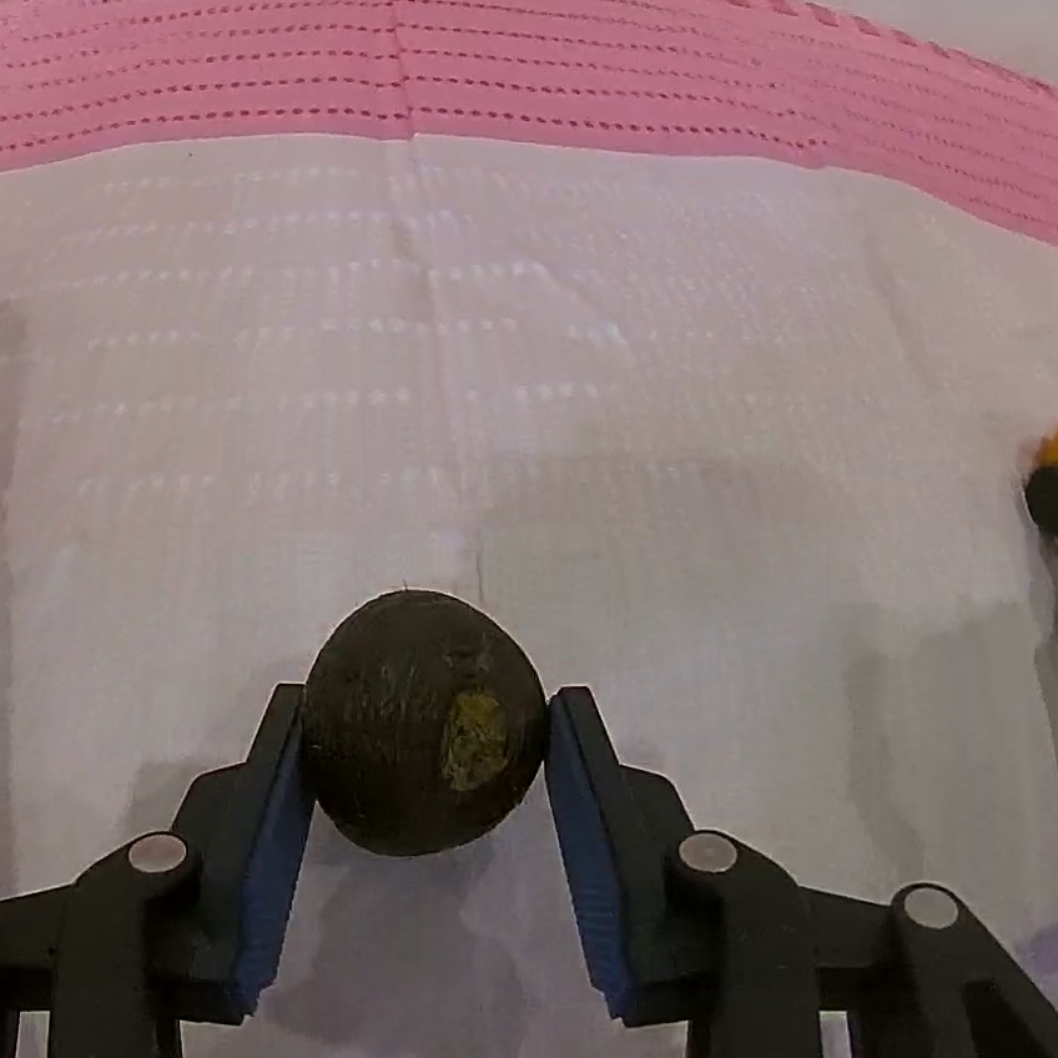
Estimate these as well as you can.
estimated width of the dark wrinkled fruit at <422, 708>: 3.6cm.
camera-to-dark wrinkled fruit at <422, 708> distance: 9.8cm.
